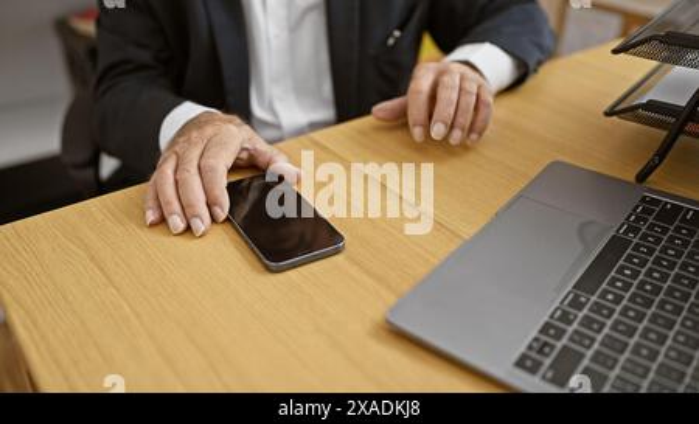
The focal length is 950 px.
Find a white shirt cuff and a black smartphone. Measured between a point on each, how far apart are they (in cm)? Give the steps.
White shirt cuff: pixel (490, 64), depth ~ 110.1 cm
Black smartphone: pixel (280, 224), depth ~ 88.4 cm
Difference in the image plane ~ 29.0 cm
Depth difference = 110.1 - 88.4 = 21.7 cm
Straight-line distance = sqrt(difference in the image plane**2 + depth difference**2) = sqrt(29.0**2 + 21.7**2) = 36.2 cm
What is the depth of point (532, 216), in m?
0.88
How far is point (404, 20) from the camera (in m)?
1.31
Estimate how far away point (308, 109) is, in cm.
132.9
